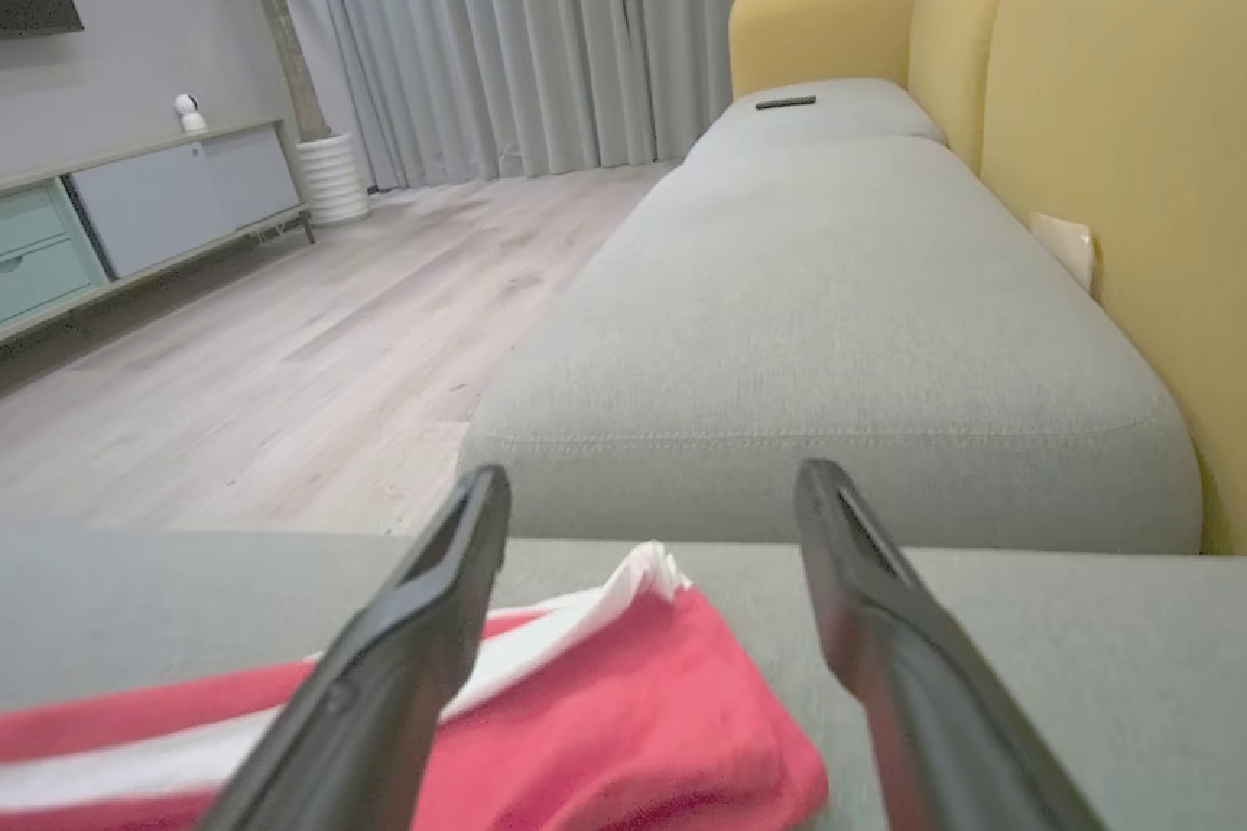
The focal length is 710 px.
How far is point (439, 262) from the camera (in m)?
2.39
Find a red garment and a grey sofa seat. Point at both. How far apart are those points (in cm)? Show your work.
Red garment: pixel (626, 766), depth: about 20.5 cm
Grey sofa seat: pixel (825, 311), depth: about 60.8 cm
Difference in the image plane: about 25.4 cm
Depth difference = 60.8 - 20.5 = 40.3 cm
Total distance = sqrt(difference in the image plane^2 + depth difference^2) = sqrt(25.4^2 + 40.3^2) = 47.6 cm
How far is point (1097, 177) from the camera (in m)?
0.71
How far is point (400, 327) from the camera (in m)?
1.84
